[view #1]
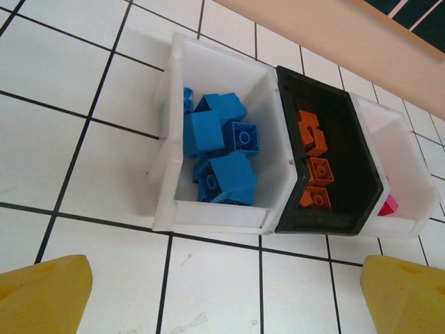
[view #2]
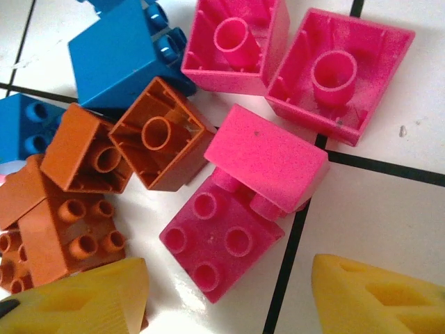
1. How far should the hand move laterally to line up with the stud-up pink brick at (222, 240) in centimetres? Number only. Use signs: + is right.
-0.2
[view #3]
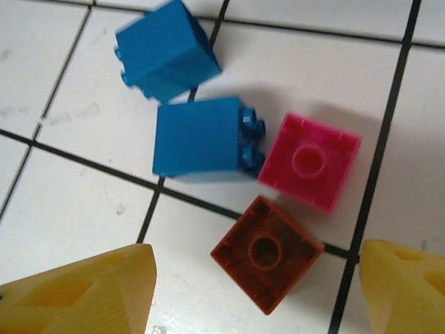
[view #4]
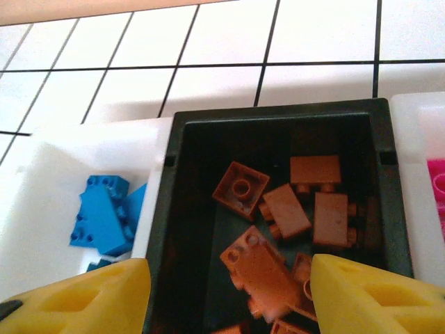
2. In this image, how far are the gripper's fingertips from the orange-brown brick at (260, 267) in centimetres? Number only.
8.1
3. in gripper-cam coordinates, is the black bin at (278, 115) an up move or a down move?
up
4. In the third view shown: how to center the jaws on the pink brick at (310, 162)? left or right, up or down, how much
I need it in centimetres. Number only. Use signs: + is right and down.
2.3, -0.6
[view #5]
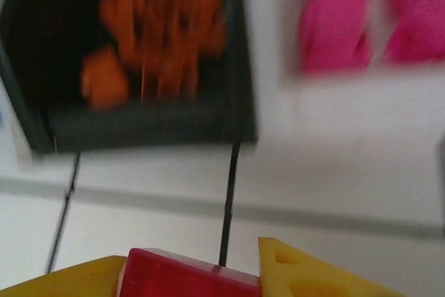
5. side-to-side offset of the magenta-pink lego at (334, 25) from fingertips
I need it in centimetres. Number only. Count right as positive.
6.6
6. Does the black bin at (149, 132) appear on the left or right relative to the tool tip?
left
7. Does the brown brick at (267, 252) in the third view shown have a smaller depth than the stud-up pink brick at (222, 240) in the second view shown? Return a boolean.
False
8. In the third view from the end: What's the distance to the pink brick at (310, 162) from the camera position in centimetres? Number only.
13.1
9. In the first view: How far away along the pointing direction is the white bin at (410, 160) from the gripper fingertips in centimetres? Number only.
28.4
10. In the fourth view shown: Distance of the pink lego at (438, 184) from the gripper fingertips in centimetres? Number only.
15.1
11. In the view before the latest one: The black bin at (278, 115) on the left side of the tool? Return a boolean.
False
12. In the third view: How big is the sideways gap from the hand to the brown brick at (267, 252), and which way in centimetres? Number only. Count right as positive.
0.6
